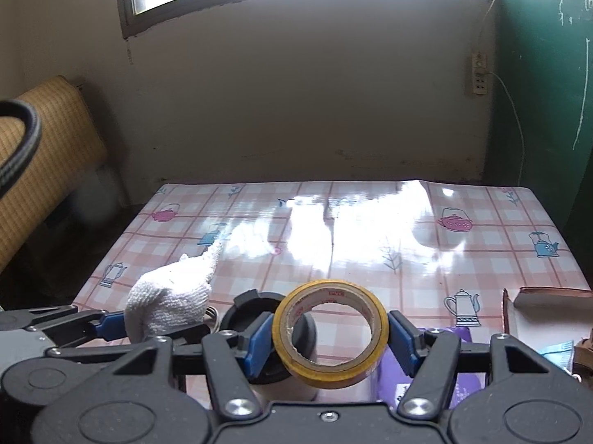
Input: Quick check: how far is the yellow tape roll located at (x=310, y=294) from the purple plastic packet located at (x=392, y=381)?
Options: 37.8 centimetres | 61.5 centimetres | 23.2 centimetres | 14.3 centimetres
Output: 14.3 centimetres
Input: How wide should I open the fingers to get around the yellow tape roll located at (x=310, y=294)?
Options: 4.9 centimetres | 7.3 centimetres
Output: 4.9 centimetres
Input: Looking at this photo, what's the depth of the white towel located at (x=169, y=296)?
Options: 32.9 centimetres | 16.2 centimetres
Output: 16.2 centimetres
